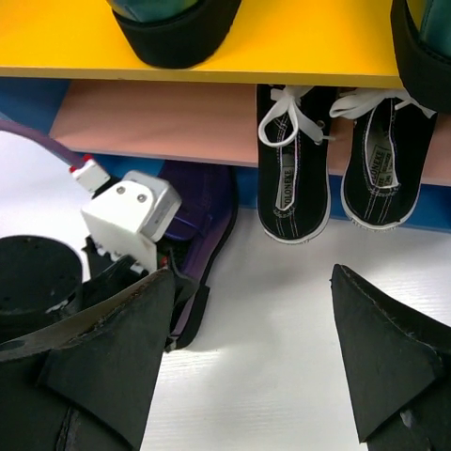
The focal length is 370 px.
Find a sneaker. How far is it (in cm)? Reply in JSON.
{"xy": [293, 117], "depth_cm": 28.2}
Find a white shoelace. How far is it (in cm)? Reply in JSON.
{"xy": [287, 98], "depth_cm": 27.9}
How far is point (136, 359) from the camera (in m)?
0.10
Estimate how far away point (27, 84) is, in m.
0.41
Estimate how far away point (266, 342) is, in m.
0.45
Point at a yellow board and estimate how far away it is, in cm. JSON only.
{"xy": [334, 42], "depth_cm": 23.8}
